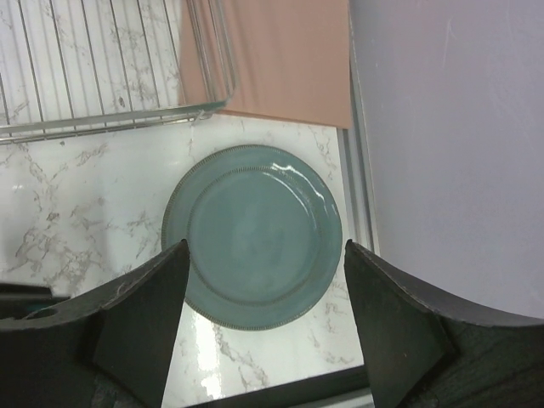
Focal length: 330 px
To reach the grey-green plate @ (x=252, y=208), the dish rack @ (x=89, y=65) would have to move horizontally in the image, toward the right.
Vertical direction of the dish rack @ (x=89, y=65) from the grey-green plate @ (x=252, y=208) in the frame: up
